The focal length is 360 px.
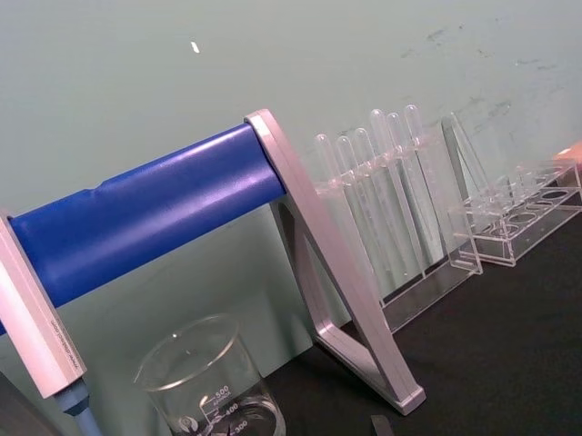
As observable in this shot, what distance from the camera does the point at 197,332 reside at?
38.1 cm

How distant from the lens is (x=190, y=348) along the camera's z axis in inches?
14.72

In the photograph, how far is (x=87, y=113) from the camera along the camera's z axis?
40.1cm

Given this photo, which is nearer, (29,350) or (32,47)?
(29,350)

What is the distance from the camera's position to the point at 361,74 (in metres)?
0.531

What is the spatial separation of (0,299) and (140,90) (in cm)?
28.6

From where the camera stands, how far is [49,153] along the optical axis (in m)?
0.390

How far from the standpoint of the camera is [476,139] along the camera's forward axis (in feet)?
2.067

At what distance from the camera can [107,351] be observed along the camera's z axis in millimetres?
416

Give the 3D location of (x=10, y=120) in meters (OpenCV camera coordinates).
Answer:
(-0.297, -0.097, 0.374)

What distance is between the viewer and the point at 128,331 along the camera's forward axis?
42.4 centimetres

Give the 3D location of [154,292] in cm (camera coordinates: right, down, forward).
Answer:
(-16.7, 9.7, 43.2)

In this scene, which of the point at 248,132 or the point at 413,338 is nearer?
the point at 248,132

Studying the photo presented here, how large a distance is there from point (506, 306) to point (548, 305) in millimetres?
43

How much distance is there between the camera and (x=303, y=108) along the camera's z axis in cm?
50.2

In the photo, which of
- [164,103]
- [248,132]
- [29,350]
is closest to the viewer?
[29,350]

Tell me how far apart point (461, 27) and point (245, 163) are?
0.507 meters

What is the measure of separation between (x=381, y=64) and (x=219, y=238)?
0.355m

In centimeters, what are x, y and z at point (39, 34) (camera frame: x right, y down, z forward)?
(-26.8, -18.8, 37.6)

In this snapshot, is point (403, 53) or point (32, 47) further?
point (403, 53)

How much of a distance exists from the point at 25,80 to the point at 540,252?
0.667 meters

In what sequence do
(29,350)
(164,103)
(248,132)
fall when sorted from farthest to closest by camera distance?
(164,103), (248,132), (29,350)

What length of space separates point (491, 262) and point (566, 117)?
439 millimetres
